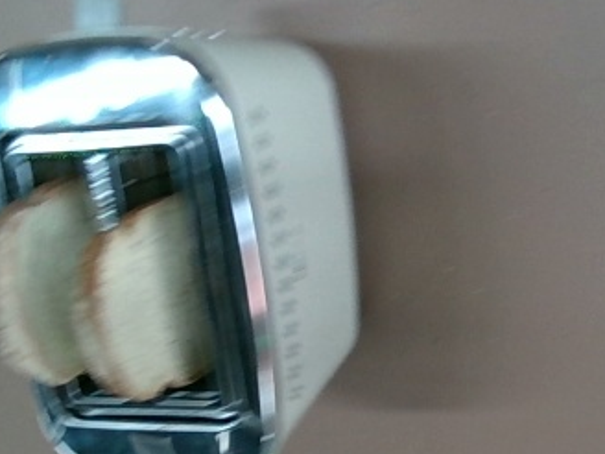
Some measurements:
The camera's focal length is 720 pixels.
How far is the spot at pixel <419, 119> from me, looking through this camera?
19.7 inches

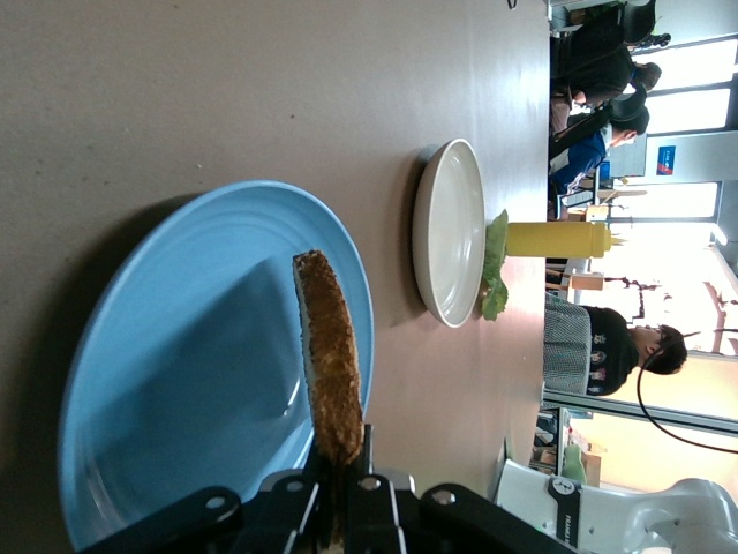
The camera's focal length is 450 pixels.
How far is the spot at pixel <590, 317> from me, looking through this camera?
86.3 inches

